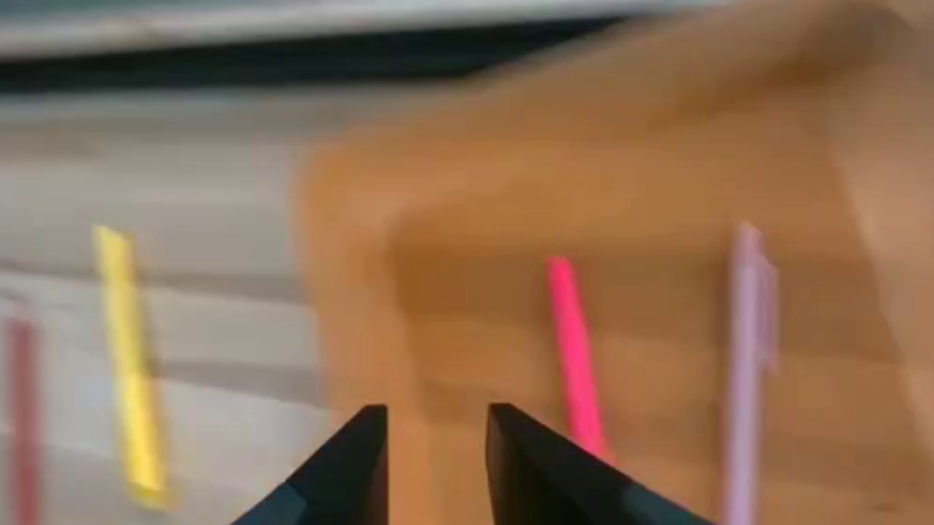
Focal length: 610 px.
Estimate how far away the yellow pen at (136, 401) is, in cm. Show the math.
Physical size ≈ 14.0 cm
Edge pixels: (114, 231), (150, 506)
Size in the image = sqrt((150 - 114)^2 + (506 - 231)^2) = 277 px
Distance = focal length * physical size / size in the image = 610 * 14.0 / 277 = 30.8 cm
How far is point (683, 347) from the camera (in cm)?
22.2
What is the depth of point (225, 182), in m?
0.293
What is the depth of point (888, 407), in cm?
20.1
